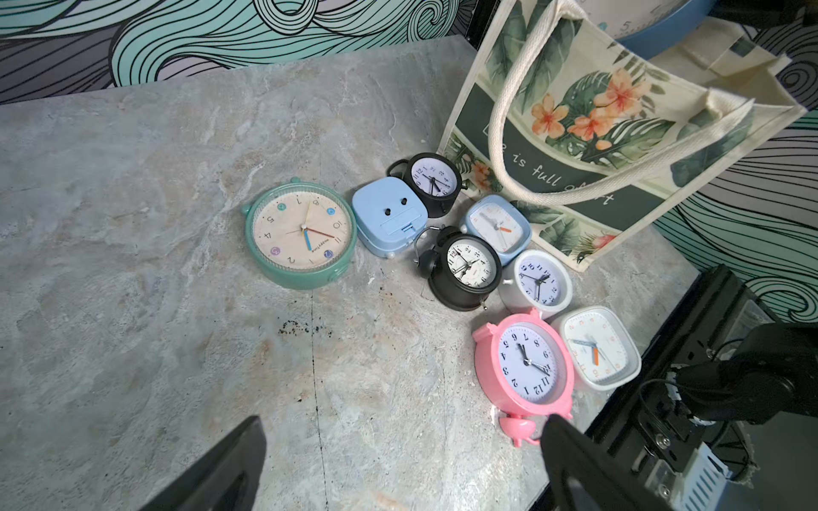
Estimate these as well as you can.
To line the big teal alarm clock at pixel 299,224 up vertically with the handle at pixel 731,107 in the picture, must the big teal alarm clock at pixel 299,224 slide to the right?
Yes.
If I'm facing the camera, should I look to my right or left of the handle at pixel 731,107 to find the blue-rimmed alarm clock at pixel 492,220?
Right.
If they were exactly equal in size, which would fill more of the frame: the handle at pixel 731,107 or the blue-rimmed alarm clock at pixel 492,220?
The handle.
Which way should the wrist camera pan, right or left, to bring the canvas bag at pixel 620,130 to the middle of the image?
Right.
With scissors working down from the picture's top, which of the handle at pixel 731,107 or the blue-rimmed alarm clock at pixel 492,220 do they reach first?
The handle.
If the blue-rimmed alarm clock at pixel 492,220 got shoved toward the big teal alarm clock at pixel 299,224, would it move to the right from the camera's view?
No.
